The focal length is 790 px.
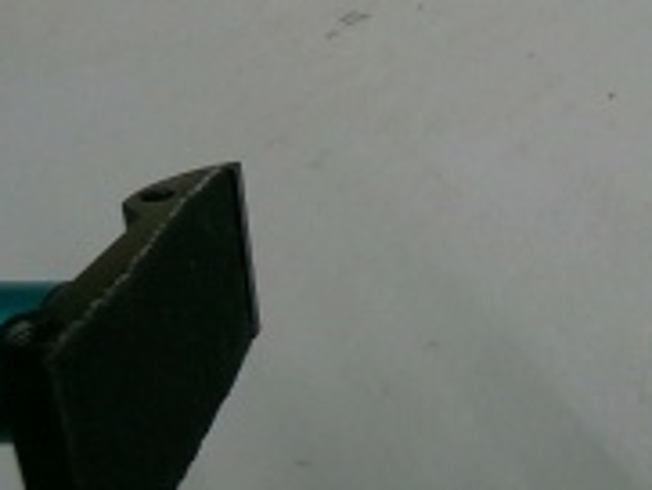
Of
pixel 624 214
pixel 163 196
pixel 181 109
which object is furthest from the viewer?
pixel 181 109

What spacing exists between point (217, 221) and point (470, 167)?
111mm

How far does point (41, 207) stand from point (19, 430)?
150mm

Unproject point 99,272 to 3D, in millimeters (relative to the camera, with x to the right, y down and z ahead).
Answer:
(-20, 2, 79)

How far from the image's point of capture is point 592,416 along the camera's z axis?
0.502ft

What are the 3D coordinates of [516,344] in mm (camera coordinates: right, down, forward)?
(41, 21, 165)

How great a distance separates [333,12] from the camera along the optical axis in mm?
243

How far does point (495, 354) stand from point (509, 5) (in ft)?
0.399

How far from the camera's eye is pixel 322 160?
0.674 ft

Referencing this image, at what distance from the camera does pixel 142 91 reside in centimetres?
23.1

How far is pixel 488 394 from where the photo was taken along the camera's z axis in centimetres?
16.0

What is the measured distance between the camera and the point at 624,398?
154 millimetres

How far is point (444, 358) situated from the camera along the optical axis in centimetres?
16.6

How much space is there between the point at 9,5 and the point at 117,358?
0.735 feet

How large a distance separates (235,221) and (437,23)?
152 millimetres

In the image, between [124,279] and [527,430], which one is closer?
[124,279]

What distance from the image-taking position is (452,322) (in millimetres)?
171

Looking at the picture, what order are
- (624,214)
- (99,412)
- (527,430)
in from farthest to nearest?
(624,214), (527,430), (99,412)

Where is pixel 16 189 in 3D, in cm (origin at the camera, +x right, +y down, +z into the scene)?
(-7.5, -1.5, 21.4)

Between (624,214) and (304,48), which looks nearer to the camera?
(624,214)

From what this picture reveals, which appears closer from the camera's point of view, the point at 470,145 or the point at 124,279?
the point at 124,279

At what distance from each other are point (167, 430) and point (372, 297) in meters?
0.099

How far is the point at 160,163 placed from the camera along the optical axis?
0.212 meters
